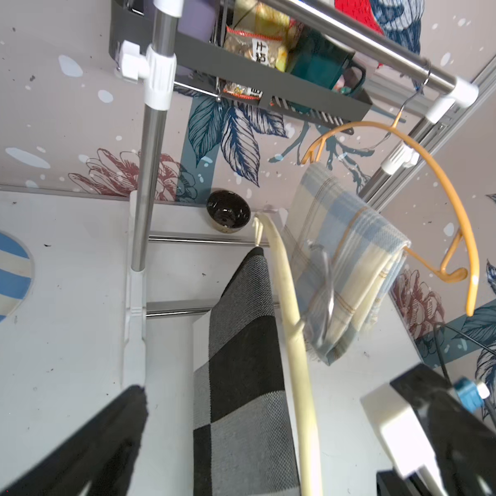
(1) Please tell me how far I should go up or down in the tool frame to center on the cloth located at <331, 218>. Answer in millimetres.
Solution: 87 down
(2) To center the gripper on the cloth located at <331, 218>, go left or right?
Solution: right
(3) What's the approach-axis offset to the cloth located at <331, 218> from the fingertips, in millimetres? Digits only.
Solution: 368
